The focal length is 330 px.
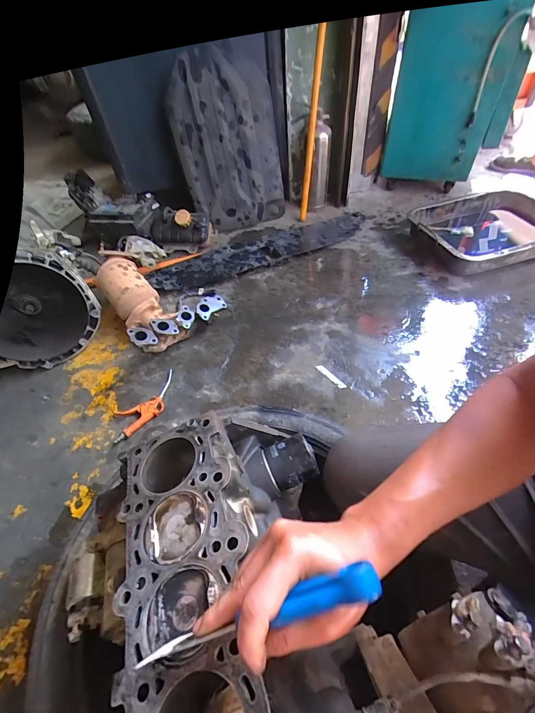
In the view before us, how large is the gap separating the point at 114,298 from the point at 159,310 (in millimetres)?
140

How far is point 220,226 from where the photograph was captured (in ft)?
4.909

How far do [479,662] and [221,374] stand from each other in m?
0.760

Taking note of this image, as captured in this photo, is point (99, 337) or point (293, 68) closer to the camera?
point (99, 337)

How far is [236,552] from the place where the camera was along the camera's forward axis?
31.9 cm

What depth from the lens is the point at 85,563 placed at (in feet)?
1.562

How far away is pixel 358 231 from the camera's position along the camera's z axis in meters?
1.414

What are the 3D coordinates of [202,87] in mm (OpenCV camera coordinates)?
(-226, -937, 1148)

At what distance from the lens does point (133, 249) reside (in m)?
1.189

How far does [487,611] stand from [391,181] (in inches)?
69.25

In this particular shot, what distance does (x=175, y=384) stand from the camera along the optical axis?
3.092 feet

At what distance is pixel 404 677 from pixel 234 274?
114.5cm

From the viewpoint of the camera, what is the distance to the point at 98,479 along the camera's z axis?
30.71 inches

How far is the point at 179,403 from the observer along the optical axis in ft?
2.938

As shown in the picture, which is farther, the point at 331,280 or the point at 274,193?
the point at 274,193

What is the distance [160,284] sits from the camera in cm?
123.7

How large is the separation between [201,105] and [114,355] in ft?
3.105

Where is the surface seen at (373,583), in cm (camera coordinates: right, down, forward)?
(7.0, 15.0, 21.7)

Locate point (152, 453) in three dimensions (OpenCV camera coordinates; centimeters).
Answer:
(-15.4, 13.0, 44.1)

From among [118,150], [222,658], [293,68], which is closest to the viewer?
[222,658]

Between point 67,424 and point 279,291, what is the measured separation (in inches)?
30.61

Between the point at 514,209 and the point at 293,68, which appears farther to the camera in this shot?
the point at 514,209

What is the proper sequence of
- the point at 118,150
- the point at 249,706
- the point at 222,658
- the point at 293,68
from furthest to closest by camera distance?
the point at 118,150 > the point at 293,68 > the point at 222,658 > the point at 249,706
